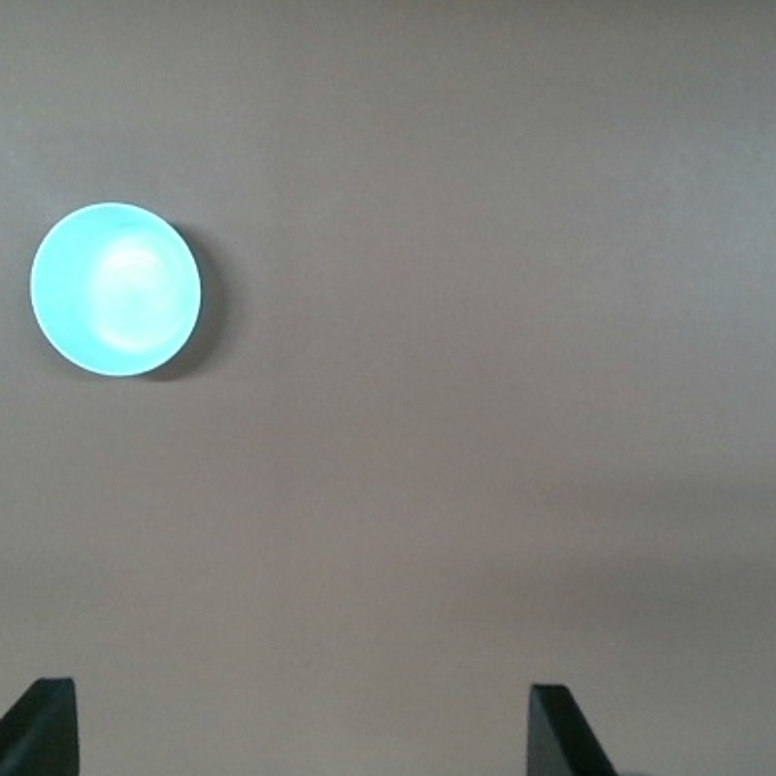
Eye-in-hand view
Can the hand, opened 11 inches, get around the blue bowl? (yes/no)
Yes.
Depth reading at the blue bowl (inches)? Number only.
22.5
